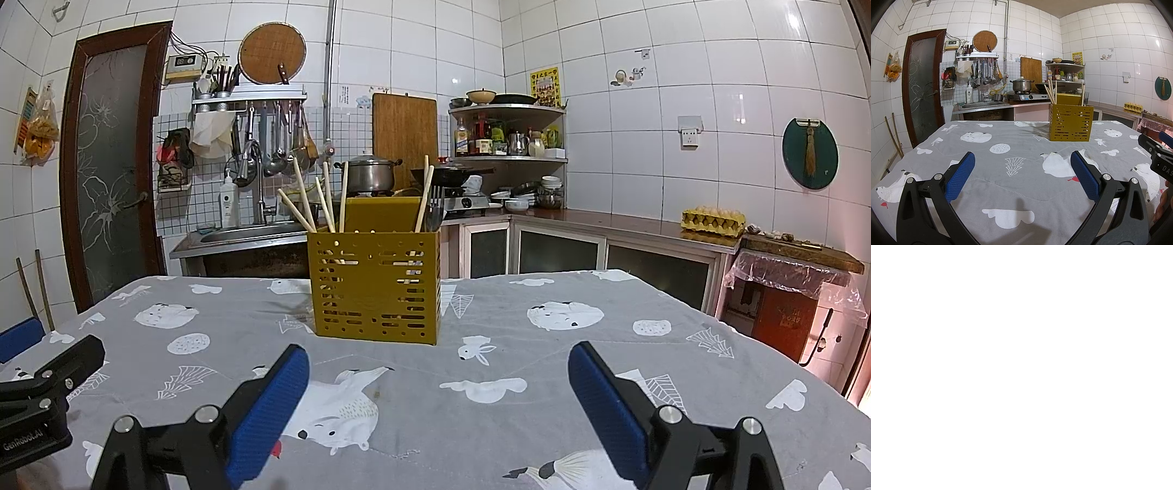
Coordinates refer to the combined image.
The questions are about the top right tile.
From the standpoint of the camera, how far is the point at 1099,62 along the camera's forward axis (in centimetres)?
149.5

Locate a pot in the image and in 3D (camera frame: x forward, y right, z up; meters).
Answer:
[1022,85], at (1.396, 0.001, 0.431)

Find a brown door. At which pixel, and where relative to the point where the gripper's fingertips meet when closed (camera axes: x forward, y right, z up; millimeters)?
(924, 87), offset (947, -1283, 466)

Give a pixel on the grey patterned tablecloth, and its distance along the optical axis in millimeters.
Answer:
(1018, 188), 193 millimeters

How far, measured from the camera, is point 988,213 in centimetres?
13.2

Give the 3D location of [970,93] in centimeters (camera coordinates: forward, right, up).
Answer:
(138.0, -66.4, 34.0)

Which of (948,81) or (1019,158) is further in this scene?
(948,81)

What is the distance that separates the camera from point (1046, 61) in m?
1.933

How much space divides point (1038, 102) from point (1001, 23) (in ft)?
4.636

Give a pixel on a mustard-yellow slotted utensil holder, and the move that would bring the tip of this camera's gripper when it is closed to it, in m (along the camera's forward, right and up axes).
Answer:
(1070, 124), offset (0.242, 0.166, 0.020)

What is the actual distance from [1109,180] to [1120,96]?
1.997 m

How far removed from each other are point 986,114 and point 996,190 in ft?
3.331

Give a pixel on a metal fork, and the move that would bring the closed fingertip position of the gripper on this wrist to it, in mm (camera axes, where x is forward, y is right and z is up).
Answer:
[1086,98], offset (274, 254, 121)

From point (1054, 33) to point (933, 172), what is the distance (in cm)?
276.4

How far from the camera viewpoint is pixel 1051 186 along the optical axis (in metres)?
0.194

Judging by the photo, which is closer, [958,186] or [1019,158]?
[958,186]

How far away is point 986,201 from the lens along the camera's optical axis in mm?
155

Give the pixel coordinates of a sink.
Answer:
(983, 104)

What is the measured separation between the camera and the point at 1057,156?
0.982ft

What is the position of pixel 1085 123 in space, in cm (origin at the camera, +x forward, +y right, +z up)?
(36.4, 22.2, -1.2)

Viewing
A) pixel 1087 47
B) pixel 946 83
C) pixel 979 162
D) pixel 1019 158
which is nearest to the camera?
pixel 979 162

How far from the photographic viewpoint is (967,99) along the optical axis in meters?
1.385

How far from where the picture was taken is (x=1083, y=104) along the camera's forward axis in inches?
16.02
